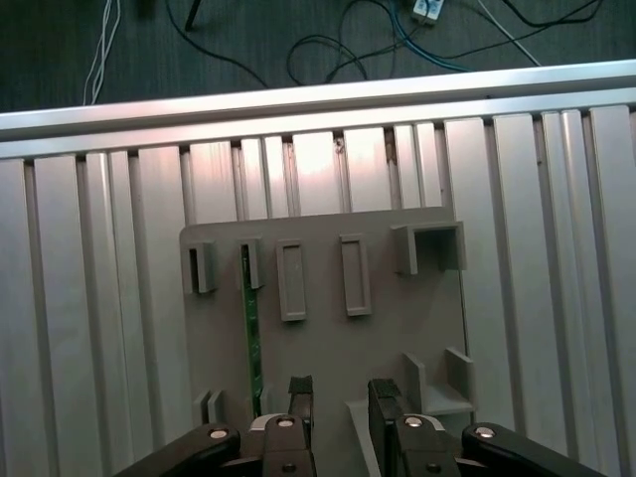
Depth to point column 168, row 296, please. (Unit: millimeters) Close to 298mm.
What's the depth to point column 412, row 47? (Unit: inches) The camera is 45.5in from point column 412, row 47.
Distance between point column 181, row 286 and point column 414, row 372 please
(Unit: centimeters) Looks like 18.0cm.
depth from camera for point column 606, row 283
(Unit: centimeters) Roughly 30.7cm.
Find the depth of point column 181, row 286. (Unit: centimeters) Depth: 29.7cm.
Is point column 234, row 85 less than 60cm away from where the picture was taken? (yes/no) no
